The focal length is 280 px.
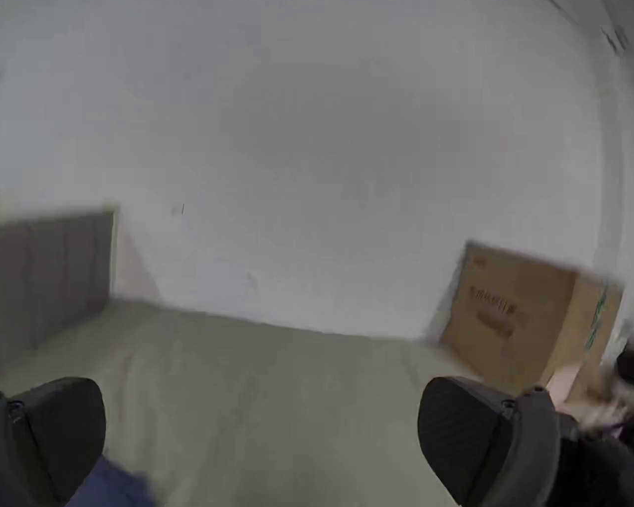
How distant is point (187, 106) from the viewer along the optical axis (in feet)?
2.96

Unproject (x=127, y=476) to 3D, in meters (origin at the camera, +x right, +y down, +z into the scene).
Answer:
(-0.286, 0.377, 0.294)

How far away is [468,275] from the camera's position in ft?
3.87

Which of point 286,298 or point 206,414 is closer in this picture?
point 206,414

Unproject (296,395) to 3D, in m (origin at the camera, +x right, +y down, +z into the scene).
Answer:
(-0.042, 0.367, 0.672)

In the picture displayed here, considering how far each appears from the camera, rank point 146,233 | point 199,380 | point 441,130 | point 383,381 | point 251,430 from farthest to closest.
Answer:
point 441,130 > point 146,233 > point 383,381 > point 199,380 > point 251,430

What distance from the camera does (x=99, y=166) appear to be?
2.853 ft

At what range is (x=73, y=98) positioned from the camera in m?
0.78

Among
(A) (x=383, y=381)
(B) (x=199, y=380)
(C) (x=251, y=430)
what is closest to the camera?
(C) (x=251, y=430)

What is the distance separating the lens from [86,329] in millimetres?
668

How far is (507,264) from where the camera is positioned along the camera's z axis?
0.95 meters

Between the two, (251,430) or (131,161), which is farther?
(131,161)

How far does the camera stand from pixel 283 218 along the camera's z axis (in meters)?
1.05

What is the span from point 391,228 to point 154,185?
3.108 feet

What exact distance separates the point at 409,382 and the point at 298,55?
48.80 inches

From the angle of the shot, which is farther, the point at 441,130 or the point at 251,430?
the point at 441,130

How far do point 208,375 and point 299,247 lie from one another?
0.58 meters

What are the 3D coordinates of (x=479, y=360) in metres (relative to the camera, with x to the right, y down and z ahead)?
(0.667, 0.420, 0.988)

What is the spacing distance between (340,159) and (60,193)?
1.20 meters

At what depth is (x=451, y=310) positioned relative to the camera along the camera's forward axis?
1251mm

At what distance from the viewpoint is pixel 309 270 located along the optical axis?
1.10 m

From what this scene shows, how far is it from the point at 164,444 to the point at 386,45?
1.50 meters

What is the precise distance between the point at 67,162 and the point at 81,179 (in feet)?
0.39
